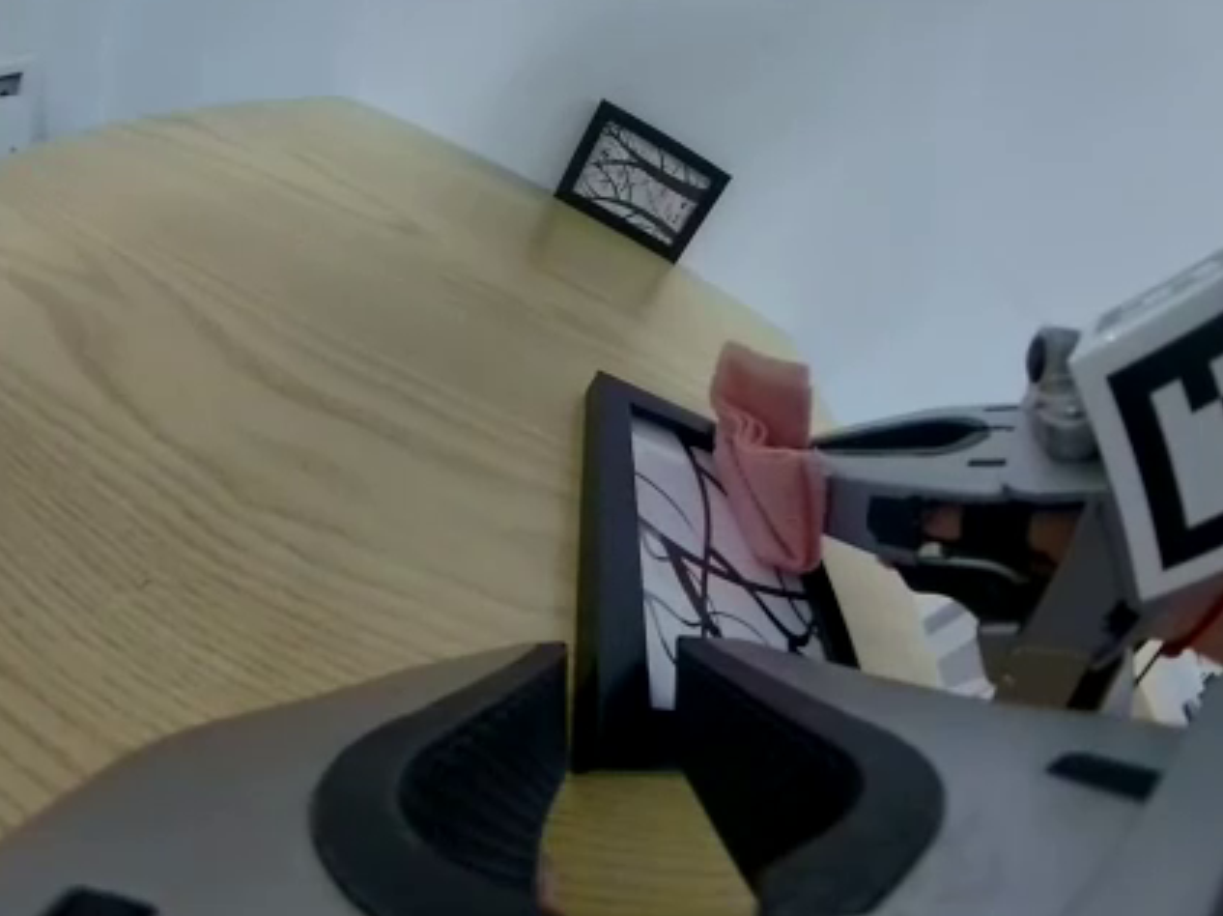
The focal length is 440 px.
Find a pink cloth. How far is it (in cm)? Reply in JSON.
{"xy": [769, 468], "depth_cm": 16.5}
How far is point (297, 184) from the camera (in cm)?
20.9
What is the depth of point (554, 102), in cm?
37.6
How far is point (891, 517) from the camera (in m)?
0.13
